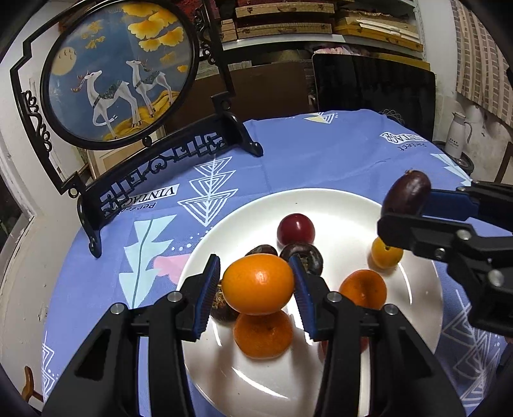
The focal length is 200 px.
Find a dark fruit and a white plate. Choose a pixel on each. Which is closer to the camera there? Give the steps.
Dark fruit: pixel (296, 227), depth: about 19.0 cm
White plate: pixel (248, 378), depth: about 12.2 cm
Depths: 12.2 < 19.0
Answer: white plate
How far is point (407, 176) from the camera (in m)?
0.08
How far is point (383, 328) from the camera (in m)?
0.05
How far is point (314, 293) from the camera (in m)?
0.08
